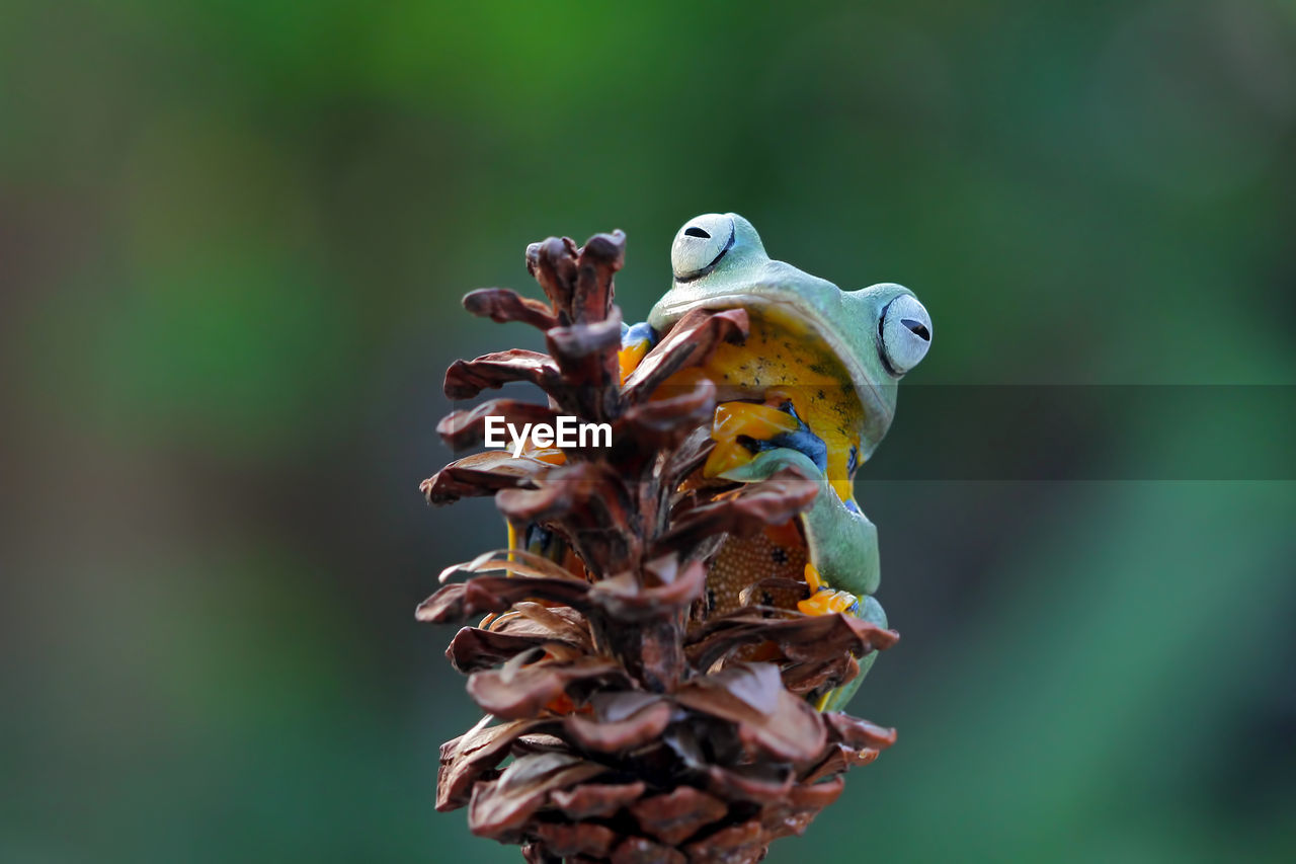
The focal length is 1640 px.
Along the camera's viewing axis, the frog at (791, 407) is 251 mm out.
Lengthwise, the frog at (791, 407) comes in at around 76 mm.
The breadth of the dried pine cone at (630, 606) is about 58 mm.
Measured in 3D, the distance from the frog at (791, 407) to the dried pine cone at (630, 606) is 59 mm.
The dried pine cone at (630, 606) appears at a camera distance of 204 mm.
